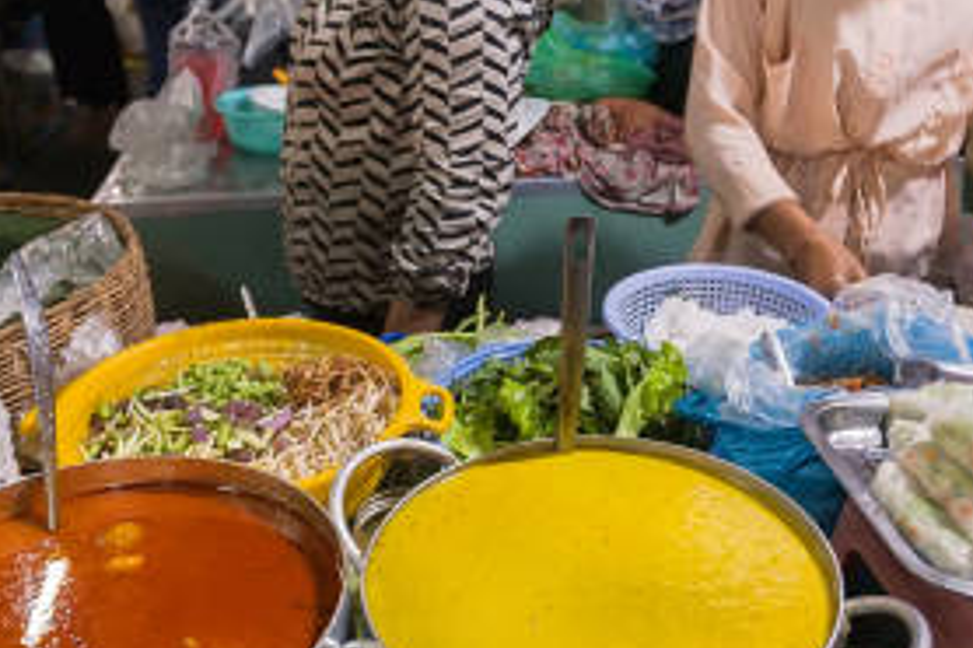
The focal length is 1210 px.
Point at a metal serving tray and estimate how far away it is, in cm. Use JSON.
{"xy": [862, 457], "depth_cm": 88.5}
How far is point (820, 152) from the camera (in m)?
1.548
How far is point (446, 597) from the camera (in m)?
0.770
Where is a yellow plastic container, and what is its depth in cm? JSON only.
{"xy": [253, 352], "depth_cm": 117.2}
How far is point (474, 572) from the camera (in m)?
0.789
